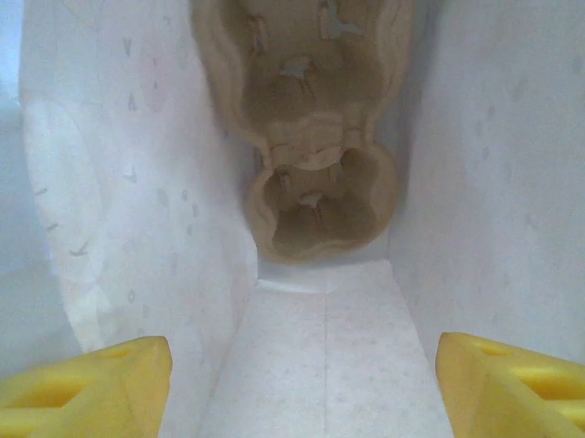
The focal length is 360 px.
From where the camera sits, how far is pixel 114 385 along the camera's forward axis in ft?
0.221

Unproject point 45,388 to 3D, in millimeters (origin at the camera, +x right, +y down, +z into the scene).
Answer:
(-49, 33, 69)

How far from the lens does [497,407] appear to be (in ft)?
0.216

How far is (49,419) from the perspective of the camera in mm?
56

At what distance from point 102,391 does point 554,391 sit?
3.40 inches

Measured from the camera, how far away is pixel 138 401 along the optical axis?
76 millimetres

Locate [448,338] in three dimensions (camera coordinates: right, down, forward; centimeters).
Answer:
(3.6, 2.9, 8.6)

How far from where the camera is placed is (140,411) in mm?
77

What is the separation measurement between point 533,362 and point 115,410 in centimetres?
8.2

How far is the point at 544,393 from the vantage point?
7.1 centimetres

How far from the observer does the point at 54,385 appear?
0.070 m

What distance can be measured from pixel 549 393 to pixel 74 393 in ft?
0.311

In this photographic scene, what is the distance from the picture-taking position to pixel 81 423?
57 millimetres
